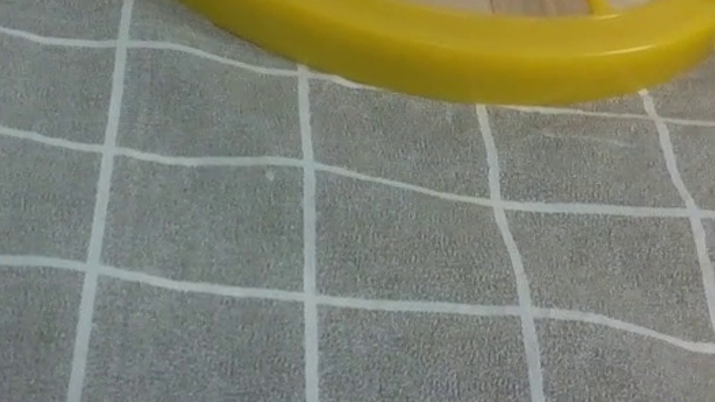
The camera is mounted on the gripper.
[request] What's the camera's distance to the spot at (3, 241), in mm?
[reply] Roughly 250 mm
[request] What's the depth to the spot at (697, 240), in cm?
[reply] Roughly 30.4 cm
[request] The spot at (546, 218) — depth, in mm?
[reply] Roughly 297 mm
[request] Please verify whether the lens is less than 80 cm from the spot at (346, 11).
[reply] Yes
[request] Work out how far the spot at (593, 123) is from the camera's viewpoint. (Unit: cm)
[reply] Roughly 32.7 cm
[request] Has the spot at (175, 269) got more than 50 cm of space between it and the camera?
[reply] No
